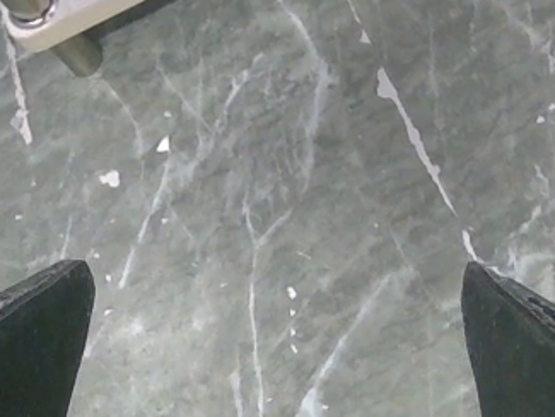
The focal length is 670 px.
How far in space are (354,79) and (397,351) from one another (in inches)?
6.47

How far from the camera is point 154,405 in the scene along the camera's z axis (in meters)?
0.37

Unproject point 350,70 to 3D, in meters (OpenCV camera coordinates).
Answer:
(0.046, -0.085, 0.410)

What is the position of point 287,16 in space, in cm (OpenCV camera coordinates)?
(0.7, -12.4, 43.0)

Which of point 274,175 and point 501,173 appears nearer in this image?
point 501,173

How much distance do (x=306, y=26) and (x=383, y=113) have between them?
0.260 ft

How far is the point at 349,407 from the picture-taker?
1.152 feet

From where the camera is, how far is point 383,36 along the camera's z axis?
1.355 feet

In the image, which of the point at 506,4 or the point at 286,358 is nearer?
the point at 286,358

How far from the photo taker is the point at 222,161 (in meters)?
0.41

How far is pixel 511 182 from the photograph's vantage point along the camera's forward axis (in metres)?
0.37

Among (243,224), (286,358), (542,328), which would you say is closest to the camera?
(542,328)

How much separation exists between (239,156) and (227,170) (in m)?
0.01

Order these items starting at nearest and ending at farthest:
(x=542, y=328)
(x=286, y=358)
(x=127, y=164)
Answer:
1. (x=542, y=328)
2. (x=286, y=358)
3. (x=127, y=164)

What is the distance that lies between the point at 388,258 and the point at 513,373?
25.1cm

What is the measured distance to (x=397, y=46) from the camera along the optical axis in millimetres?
409

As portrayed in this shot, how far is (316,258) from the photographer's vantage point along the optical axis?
1.242ft

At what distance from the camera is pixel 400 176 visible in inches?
15.10

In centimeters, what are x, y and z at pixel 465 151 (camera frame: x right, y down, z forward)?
(10.8, -3.3, 38.1)

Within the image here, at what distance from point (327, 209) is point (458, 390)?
12.1 centimetres

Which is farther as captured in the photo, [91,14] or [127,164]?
[127,164]

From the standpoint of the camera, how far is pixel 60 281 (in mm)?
125

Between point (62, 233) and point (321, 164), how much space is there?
16.4cm
